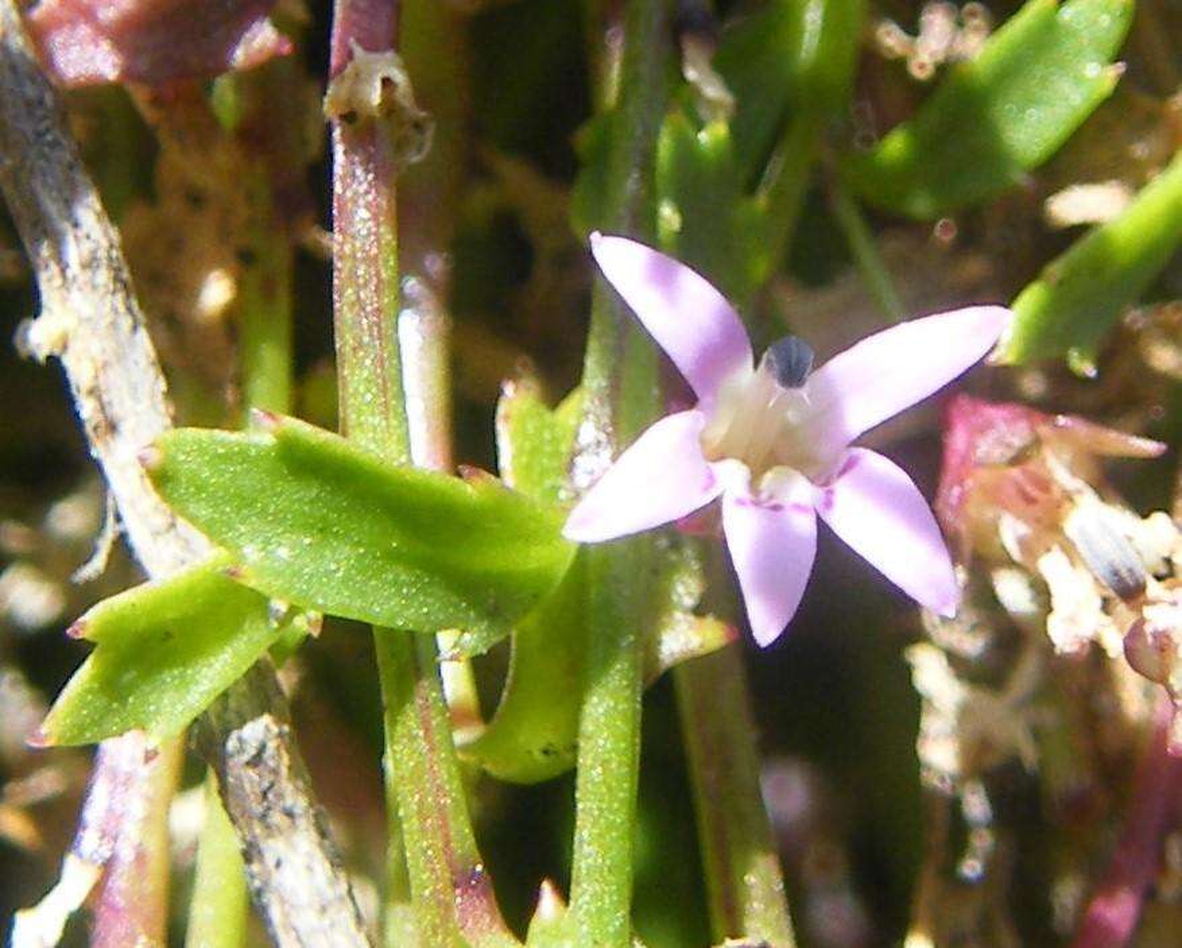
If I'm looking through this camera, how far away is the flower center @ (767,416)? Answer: Around 5.9 cm.
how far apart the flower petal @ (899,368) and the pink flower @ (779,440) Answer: Around 0.4 cm.
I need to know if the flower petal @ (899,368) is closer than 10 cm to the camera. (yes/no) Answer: Yes.
